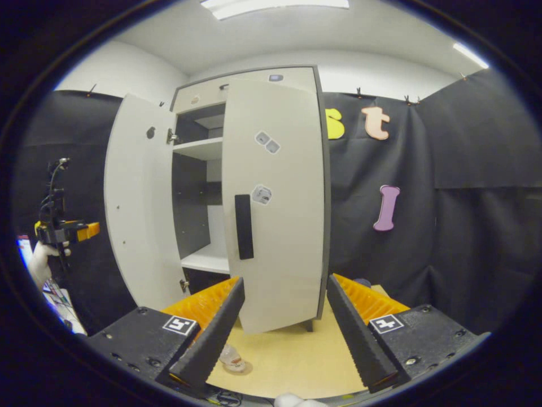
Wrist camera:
Q: need distance pixel (279,335) to pixel (178,315)
1: 31.6 cm 2: 104.0 cm 3: 47.0 cm 4: 69.9 cm
A: 4
Q: How much further away from here is pixel (409,119) than pixel (318,221)?
1: 70.1 cm 2: 34.6 cm
A: 2
Q: closer one? pixel (279,335) / pixel (267,139)
1: pixel (267,139) 2: pixel (279,335)
A: 1
Q: Depth of pixel (256,86) from the viewer?
1: 107.4 cm 2: 52.0 cm 3: 36.2 cm 4: 74.8 cm
A: 3
Q: Estimate the camera's range to pixel (178,315).
1: 15.3 cm 2: 7.7 cm 3: 30.7 cm
A: 2
Q: Checking: how far is pixel (280,175) from my camera right now?
1: 40.7 cm 2: 183.1 cm 3: 86.3 cm 4: 19.2 cm
A: 1
Q: In the actual world, pixel (318,221) is how far from pixel (267,139)?
1: 13.8 cm 2: 25.7 cm 3: 47.6 cm
A: 2
Q: What's the straight distance from pixel (256,86) over to pixel (280,175)?
1: 27.0 cm 2: 94.4 cm 3: 50.5 cm 4: 14.5 cm
A: 1
